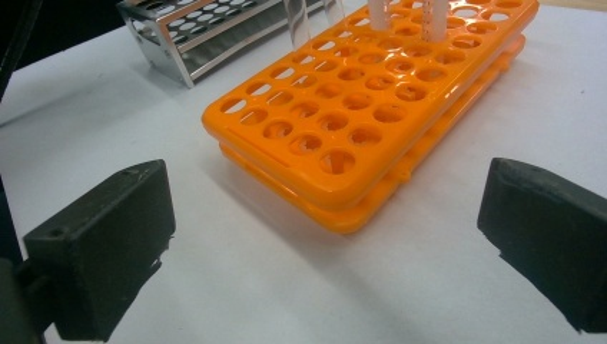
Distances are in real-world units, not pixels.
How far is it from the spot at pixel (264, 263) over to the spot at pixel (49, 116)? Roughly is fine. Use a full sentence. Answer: The Euclidean distance from the spot at pixel (264, 263) to the spot at pixel (49, 116) measures 33 cm.
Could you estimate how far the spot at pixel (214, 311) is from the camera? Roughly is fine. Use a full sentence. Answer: The image puts the spot at pixel (214, 311) at a depth of 16 cm.
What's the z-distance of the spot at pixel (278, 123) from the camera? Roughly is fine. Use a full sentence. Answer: By my estimate, the spot at pixel (278, 123) is 18 cm from the camera.
